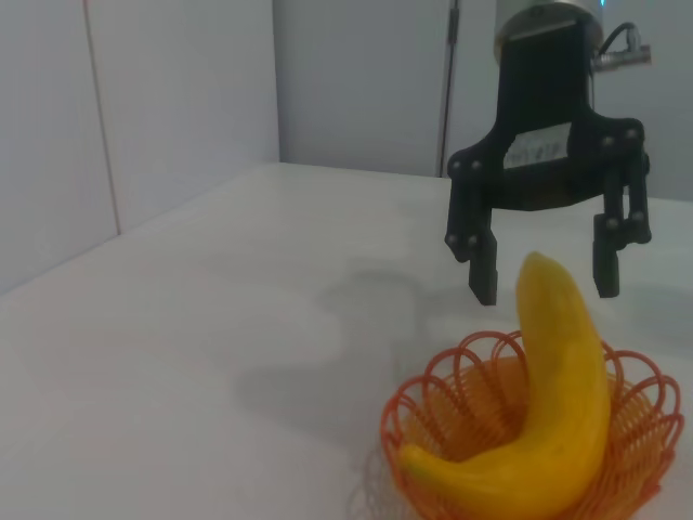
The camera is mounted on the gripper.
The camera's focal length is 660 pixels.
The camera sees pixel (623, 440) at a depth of 0.339 m.
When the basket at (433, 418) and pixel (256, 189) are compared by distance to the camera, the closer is the basket at (433, 418).
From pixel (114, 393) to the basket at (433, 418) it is 0.197 m.
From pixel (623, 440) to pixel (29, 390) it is 0.343 m.
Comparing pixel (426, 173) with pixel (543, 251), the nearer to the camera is pixel (543, 251).
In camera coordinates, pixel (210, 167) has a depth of 0.784 m.
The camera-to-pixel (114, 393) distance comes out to 0.407 m.
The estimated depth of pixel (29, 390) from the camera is 0.411 m.
